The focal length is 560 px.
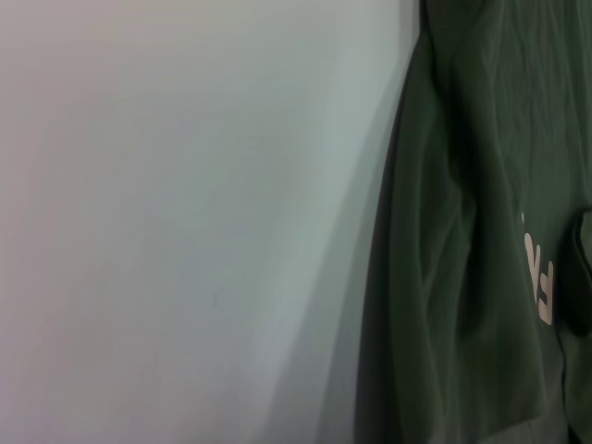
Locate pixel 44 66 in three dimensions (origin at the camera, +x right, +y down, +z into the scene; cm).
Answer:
(-4.6, -3.0, 10.7)

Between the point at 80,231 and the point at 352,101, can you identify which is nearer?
the point at 80,231

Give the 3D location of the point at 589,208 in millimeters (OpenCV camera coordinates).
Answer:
(248, -14, 471)

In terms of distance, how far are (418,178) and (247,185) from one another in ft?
0.286

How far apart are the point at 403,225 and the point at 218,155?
87 millimetres

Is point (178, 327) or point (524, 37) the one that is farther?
point (524, 37)

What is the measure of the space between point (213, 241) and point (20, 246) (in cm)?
4.8

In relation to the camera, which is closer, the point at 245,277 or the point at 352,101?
the point at 245,277

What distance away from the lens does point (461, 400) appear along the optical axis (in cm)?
22.7

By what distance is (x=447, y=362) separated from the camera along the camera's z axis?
213mm

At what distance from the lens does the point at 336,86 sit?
0.191m

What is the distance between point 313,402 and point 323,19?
0.122 meters

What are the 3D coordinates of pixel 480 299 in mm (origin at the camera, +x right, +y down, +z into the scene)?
(76, 29, 226)

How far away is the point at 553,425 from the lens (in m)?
0.375

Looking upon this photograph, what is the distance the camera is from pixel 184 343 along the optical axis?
0.425ft

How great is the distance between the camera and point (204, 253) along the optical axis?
0.448 ft

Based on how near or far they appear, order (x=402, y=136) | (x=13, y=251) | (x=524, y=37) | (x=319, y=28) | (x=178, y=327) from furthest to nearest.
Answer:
(x=524, y=37)
(x=402, y=136)
(x=319, y=28)
(x=178, y=327)
(x=13, y=251)

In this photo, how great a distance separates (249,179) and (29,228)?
0.062 meters

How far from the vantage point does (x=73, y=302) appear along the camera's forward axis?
108 millimetres

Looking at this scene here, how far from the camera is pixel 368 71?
21.0cm

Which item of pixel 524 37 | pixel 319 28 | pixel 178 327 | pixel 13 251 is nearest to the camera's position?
pixel 13 251

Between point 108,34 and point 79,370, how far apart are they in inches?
2.70

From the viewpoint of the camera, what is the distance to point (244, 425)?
0.143m
